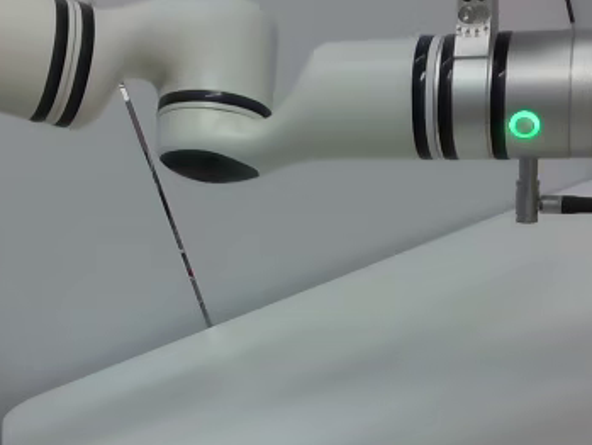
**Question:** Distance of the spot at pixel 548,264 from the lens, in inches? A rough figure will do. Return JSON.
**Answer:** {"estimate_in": 32}

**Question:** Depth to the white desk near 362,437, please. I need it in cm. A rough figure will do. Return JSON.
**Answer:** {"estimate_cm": 63}

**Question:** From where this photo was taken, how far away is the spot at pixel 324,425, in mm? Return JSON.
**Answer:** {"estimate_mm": 663}

